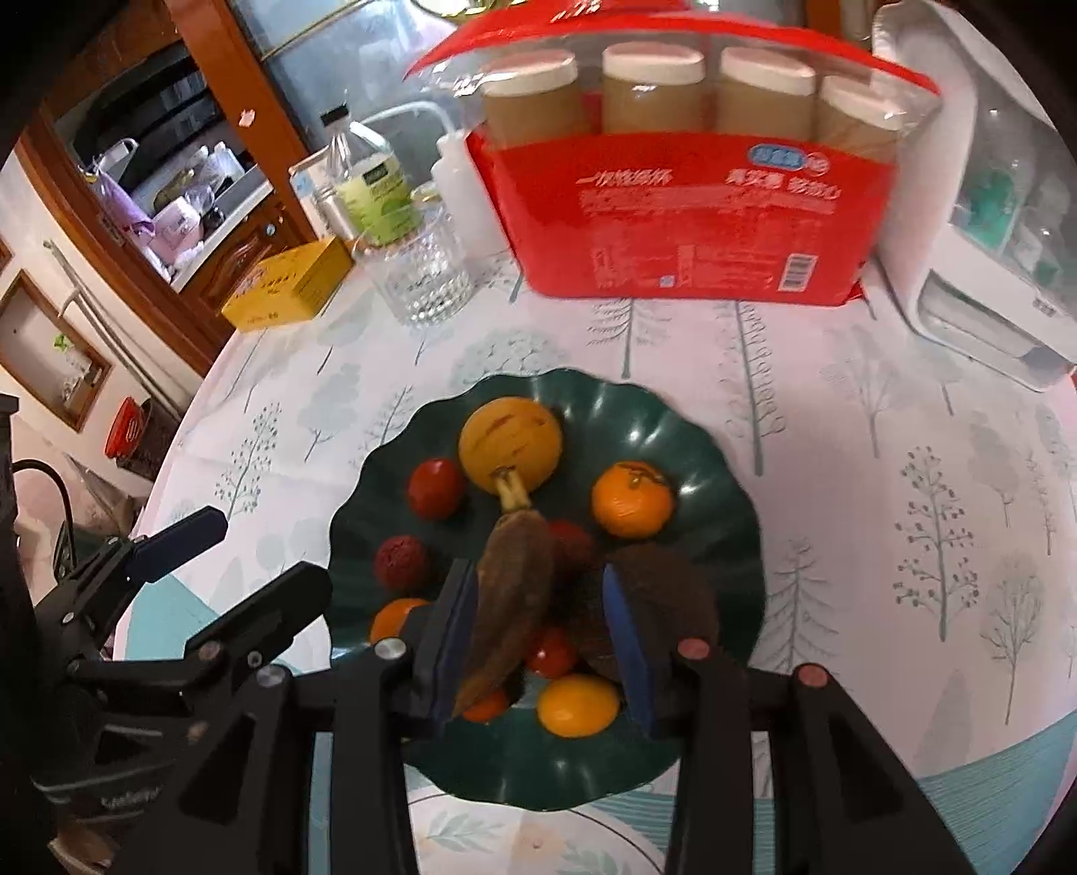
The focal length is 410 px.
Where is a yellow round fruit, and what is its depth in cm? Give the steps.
Location: (510, 445)
Opposite edges: (458, 442), (562, 450)
Size in pixels = √((562 - 458)² + (450 - 442)²) = 104 px
Physical size ≈ 5.4 cm
Depth = focal length × physical size / size in pixels = 410 × 5.4 / 104 = 21.3 cm
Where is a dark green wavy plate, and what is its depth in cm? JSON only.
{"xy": [707, 472], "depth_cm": 20.0}
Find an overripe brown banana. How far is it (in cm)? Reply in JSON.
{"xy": [512, 593], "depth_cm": 15.5}
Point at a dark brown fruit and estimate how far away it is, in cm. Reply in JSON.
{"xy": [674, 593], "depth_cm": 14.5}
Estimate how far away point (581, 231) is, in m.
0.24
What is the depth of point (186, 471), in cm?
34.2
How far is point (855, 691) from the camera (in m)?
0.15
